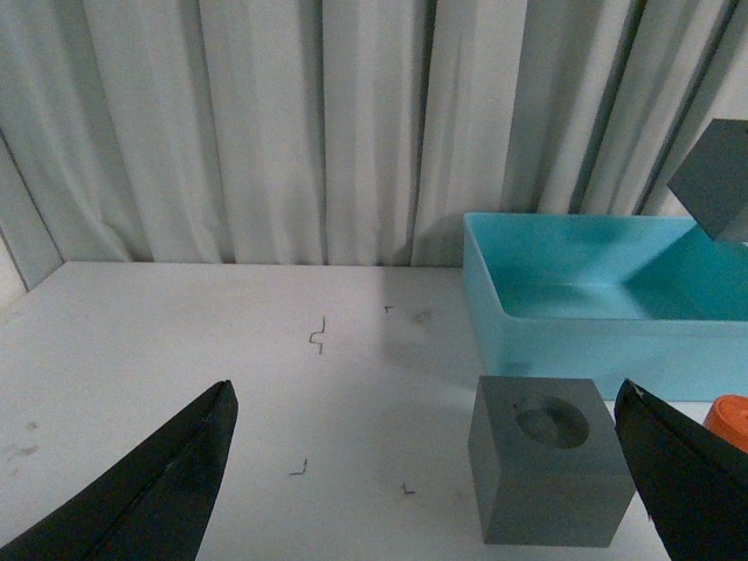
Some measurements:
Input: Which side edge of the image is the gray cube at (x=552, y=478) close to, left or right?
Output: right
Input: Is the gripper's horizontal pixel coordinate larger or smaller than the gray cube at (x=552, y=478)'s, when x is measured from the left edge of the camera image?
Output: smaller
